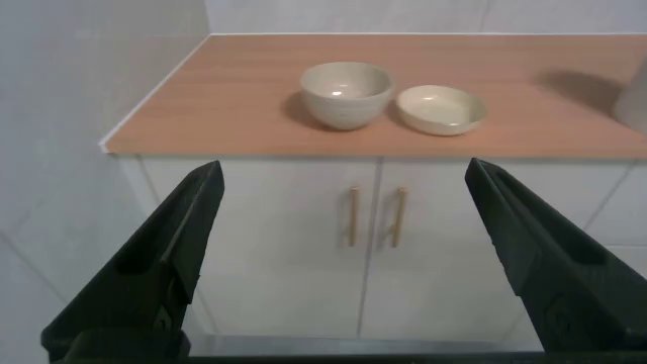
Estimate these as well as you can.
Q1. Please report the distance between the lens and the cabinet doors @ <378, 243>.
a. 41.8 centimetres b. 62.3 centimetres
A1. b.

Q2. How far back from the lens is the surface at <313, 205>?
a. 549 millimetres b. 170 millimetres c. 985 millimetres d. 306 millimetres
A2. a.

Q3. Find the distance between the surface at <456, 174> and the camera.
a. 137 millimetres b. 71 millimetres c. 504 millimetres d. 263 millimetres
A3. c.

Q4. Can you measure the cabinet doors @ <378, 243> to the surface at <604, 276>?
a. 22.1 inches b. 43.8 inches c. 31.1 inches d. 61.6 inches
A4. a.

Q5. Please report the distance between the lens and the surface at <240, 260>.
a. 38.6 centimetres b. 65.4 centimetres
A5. b.

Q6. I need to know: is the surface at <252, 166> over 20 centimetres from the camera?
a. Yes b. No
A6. a.

